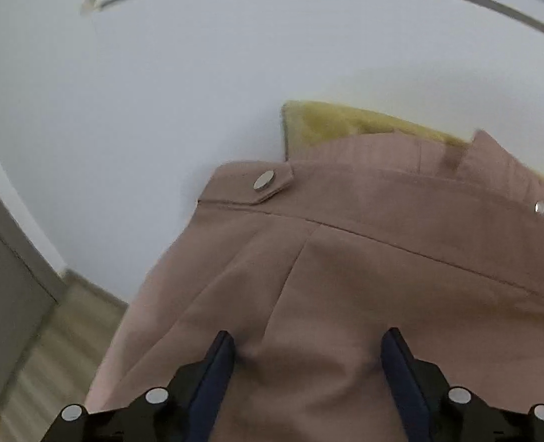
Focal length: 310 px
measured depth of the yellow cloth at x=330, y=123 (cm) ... 20
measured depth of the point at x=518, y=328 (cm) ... 10
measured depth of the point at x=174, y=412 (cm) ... 7
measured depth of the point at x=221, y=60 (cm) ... 21
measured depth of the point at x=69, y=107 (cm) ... 31
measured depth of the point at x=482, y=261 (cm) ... 12
